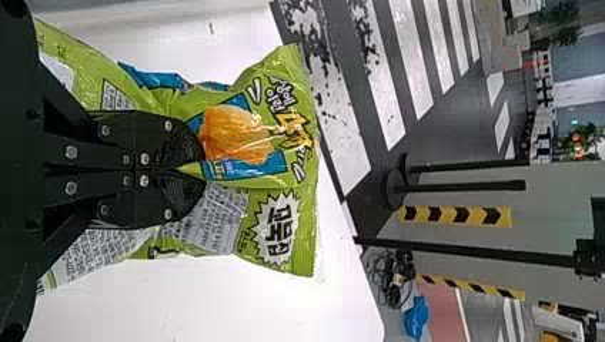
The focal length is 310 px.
Of point (260,40) and point (491,322), the one farther from the camera is point (491,322).
The distance between the camera and point (421,231) comes out to 2.49 m.
Going straight from point (491,322) to point (260,40) covers 5.96 m.
From where the picture was taken, point (121,24) is about 0.35 m away.
